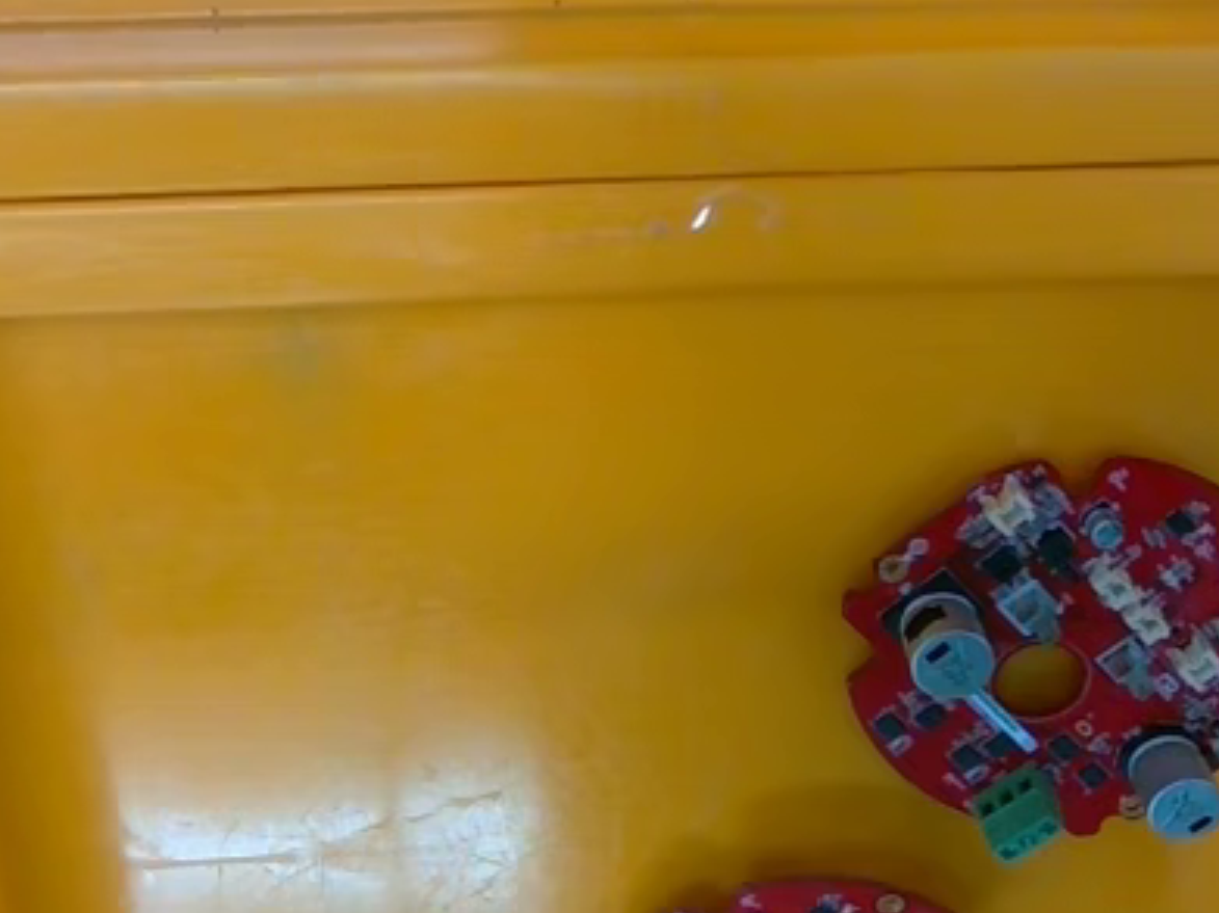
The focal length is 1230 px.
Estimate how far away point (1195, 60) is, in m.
0.16
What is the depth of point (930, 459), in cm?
24.5
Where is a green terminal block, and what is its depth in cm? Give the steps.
Pixel: (1017, 814)
Opposite edges: (983, 835), (1054, 795)
Span in pixels = √((1054 − 983)² + (835 − 795)²) = 81 px
Actual span ≈ 1.8 cm
Depth = focal length × actual span / span in pixels = 1230 × 1.8 / 81 = 27.3 cm
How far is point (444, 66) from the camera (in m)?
0.16
